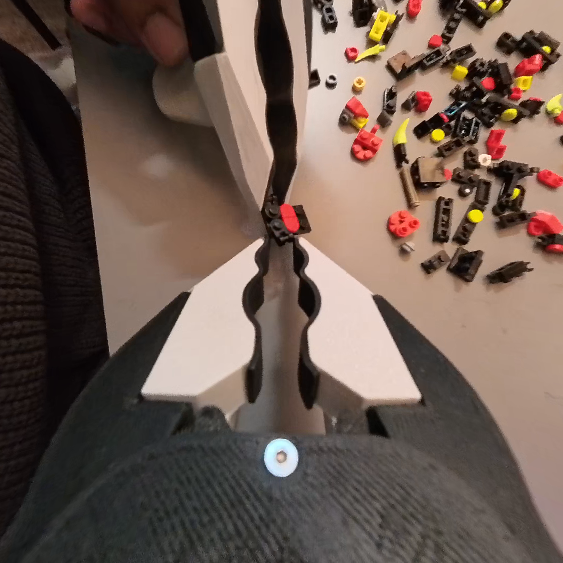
From the viewpoint of this photo, the point at (334,191) is 17cm away.
The point at (415,342) lies at roughly 8cm from the camera.
The camera's distance to the point at (166,402) comes out to 6cm.
Comparing the point at (107,190) with the point at (2,348), the nearer to the camera is the point at (2,348).
The camera's distance to the point at (488,67) comes out to 18cm.
The camera sees the point at (20,64) at a depth of 17cm.
